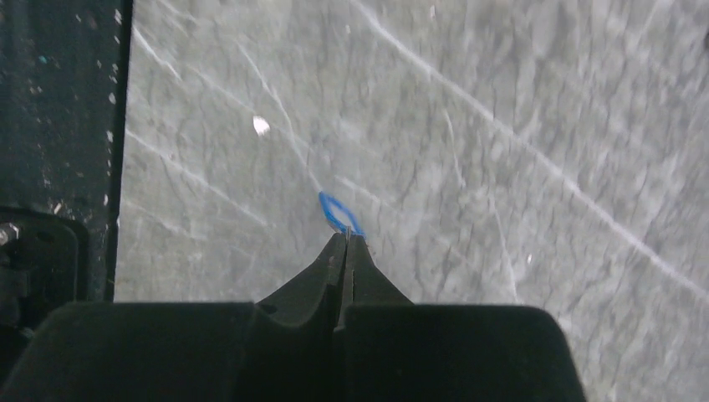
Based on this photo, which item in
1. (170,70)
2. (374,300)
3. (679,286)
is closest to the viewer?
(374,300)

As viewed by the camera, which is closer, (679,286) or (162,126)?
(162,126)

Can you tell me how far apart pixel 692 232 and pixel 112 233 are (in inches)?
14.12

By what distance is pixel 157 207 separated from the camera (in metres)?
0.214

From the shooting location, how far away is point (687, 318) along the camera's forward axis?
0.245 meters

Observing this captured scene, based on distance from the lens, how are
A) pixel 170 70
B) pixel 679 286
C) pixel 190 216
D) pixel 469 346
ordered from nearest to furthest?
pixel 469 346
pixel 170 70
pixel 190 216
pixel 679 286

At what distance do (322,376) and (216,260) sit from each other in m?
0.186

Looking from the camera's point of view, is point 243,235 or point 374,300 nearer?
point 374,300

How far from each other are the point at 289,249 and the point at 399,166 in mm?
84

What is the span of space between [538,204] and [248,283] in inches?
7.29

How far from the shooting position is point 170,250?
0.729 feet

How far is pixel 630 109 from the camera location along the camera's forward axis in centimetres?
20.1

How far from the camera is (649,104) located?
0.201 metres

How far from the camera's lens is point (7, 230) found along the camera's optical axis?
205 millimetres

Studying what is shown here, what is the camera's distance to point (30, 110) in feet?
0.634

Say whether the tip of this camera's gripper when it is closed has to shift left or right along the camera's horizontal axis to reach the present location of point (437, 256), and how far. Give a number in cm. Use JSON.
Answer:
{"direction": "right", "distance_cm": 5.4}

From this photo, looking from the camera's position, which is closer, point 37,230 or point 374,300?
point 374,300

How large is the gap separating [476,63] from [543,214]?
0.099 metres

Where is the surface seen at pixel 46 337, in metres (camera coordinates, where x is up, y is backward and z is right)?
(-0.012, -0.032, -0.028)

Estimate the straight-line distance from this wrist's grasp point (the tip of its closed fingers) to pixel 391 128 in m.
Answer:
0.082

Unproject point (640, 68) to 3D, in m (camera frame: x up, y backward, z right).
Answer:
(0.071, -0.195, 0.152)

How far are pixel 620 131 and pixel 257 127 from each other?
20.5 centimetres

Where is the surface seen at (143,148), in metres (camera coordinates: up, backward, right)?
(0.028, -0.203, -0.123)

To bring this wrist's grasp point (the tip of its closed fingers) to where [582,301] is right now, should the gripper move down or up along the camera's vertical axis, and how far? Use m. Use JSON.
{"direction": "down", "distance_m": 0.049}

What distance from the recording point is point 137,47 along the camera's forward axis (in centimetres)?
18.7

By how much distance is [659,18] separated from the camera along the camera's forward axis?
0.188m

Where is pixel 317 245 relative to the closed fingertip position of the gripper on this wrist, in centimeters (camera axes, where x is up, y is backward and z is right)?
(-1.0, -7.4, -2.1)
